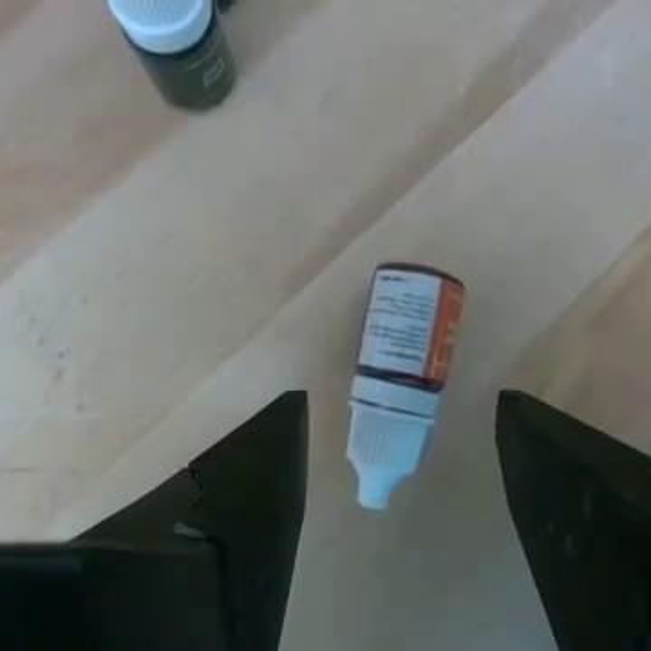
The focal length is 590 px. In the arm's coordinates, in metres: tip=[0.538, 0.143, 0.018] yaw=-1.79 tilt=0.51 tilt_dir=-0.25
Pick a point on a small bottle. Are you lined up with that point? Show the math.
Small bottle: pixel (416, 292)
Spot straight below the gripper: (410, 423)
Error right in the picture ≈ 0.000 m
Error up in the picture ≈ 0.026 m
Picture right, in the arm's axes = (cos(yaw), sin(yaw)) = (cos(-1.79), sin(-1.79)) = (-0.217, -0.976)
Picture up, in the arm's axes = (-sin(yaw), cos(yaw)) = (0.976, -0.217)
Move = error right · picture right + error up · picture up = 0.000 · (-0.217, -0.976) + 0.026 · (0.976, -0.217) = (0.025, -0.006) m
Goal = tip + move = (0.538, 0.143) + (0.025, -0.006) = (0.563, 0.137) m
Length of the move = √(0.025² + (-0.006)²) = 0.026 m
Lined up (within 0.02 m)? 0.026 ≥ 0.02, so no
